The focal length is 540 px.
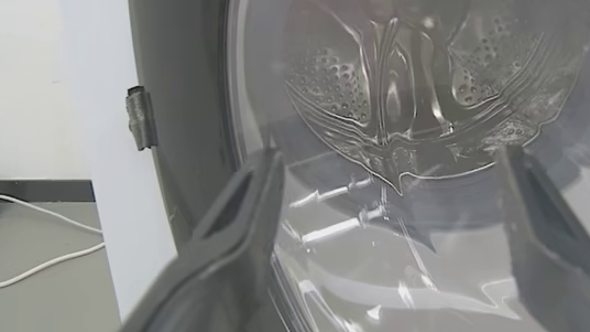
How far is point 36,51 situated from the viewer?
1064mm

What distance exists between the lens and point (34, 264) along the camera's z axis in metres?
1.038

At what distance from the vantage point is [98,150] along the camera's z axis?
0.483m

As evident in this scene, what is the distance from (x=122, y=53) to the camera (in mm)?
439

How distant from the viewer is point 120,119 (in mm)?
465

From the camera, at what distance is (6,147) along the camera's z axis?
116.3 cm

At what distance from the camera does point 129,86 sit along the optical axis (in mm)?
450

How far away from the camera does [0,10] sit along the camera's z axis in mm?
1033

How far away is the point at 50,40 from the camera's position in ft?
3.425
